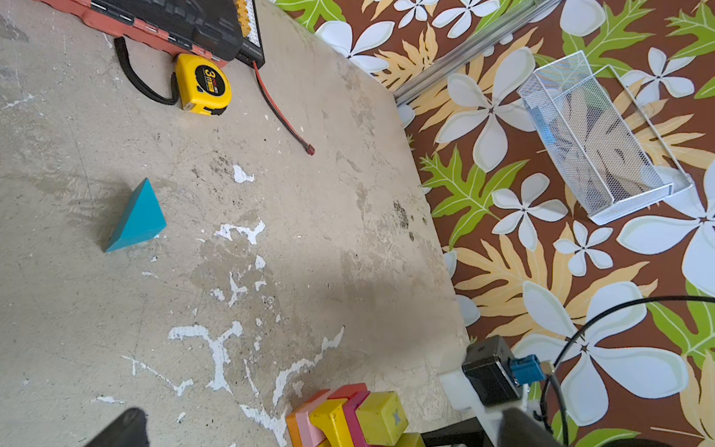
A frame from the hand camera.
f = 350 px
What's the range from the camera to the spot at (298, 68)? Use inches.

about 23.0 in

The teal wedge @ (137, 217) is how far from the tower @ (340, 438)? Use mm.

about 239 mm

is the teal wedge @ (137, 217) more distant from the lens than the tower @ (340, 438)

nope

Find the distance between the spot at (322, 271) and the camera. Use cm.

about 45.6 cm

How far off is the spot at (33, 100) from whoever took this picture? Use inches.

about 9.7 in

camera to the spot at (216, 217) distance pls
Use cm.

about 34.8 cm

